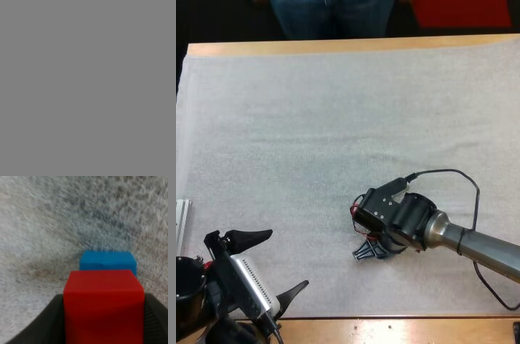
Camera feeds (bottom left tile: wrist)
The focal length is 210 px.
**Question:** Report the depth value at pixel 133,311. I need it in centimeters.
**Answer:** 11.1

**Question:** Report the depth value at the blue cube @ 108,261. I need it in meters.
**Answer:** 0.154

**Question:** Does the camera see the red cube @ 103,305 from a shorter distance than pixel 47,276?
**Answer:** yes

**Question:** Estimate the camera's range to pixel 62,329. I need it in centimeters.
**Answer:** 10.7

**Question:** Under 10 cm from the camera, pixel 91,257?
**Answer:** no

